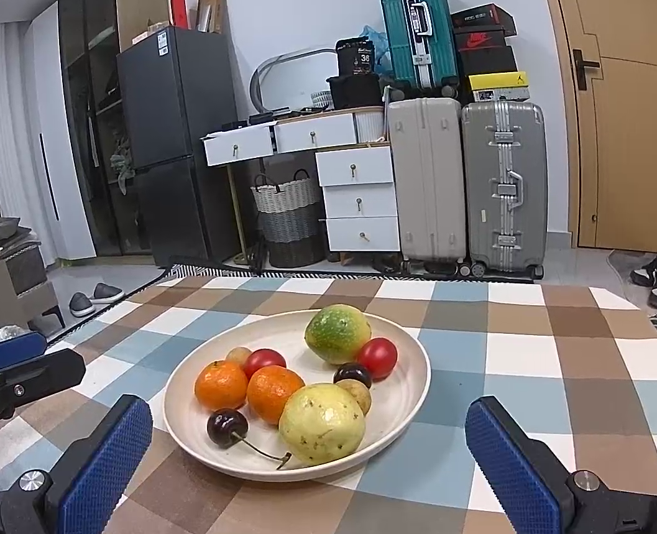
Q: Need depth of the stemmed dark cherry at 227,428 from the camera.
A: 0.254 m
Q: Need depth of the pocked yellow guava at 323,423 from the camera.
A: 0.214 m
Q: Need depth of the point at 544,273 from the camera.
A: 1.719 m
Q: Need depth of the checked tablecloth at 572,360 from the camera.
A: 0.303 m
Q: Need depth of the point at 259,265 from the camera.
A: 2.292 m
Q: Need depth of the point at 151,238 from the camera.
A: 2.525 m
